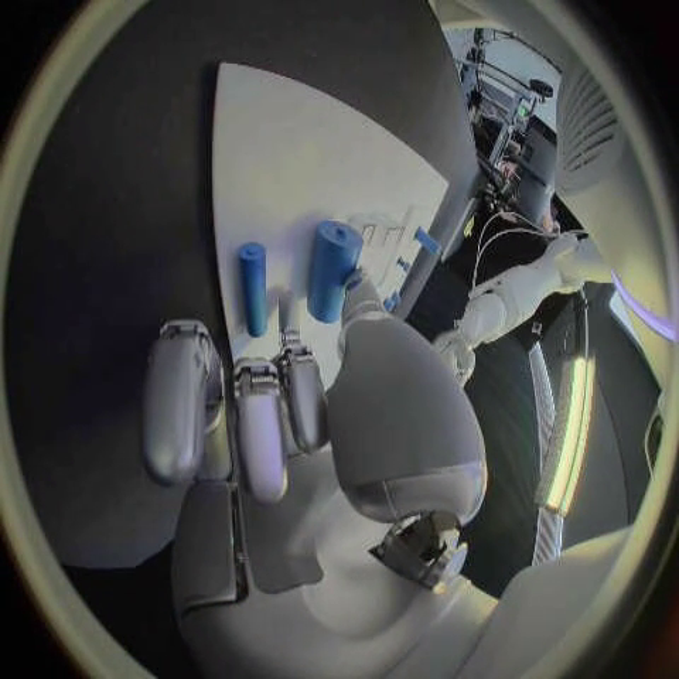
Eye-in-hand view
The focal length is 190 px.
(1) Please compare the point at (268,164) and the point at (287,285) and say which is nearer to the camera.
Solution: The point at (268,164)
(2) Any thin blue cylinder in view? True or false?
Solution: True
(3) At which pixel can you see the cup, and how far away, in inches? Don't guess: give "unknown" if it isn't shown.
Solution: unknown
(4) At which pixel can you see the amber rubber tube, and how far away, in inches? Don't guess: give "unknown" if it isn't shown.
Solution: unknown
